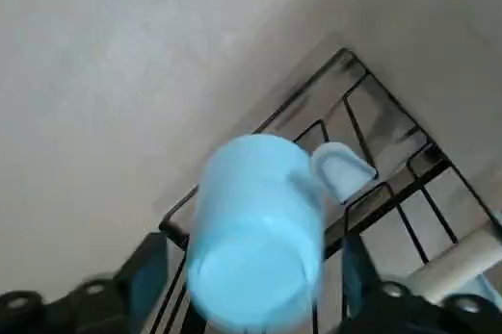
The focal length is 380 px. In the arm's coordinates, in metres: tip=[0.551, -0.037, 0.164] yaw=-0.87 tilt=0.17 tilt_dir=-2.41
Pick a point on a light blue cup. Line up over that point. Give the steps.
Light blue cup: at (255, 225)
Where the gripper would land: (256, 246)
Gap right in the picture ≈ 0.001 m
Gap up in the picture ≈ 0.015 m
Picture right, in the arm's axes = (cos(yaw), sin(yaw)) = (cos(-0.87), sin(-0.87)) = (0.645, -0.764)
Picture up, in the arm's axes = (-sin(yaw), cos(yaw)) = (0.764, 0.645)
Move = gap right × picture right + gap up × picture up = 0.001 × (0.645, -0.764) + 0.015 × (0.764, 0.645) = (0.012, 0.009) m
Target = tip + move = (0.551, -0.037) + (0.012, 0.009) = (0.563, -0.028) m
Length of the move = √(0.012² + 0.009²) = 0.015 m
Lined up before moving (within 0.02 m)? 0.015 < 0.02, so yes
